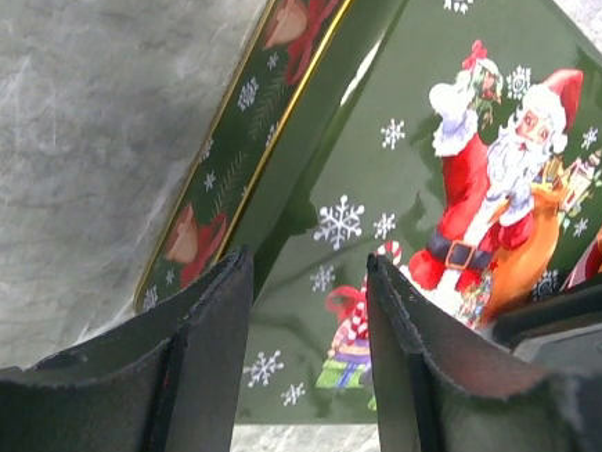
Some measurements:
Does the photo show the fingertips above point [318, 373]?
Yes.
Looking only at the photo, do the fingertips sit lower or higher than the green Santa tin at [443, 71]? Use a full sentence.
The fingertips are lower in the photo.
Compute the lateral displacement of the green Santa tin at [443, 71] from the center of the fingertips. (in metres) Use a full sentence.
In the left-right direction, the green Santa tin at [443, 71] is displaced from the claw by 0.039 metres right.
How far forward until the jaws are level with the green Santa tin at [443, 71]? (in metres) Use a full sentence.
To be level with the green Santa tin at [443, 71], the gripper must still advance 0.050 metres.
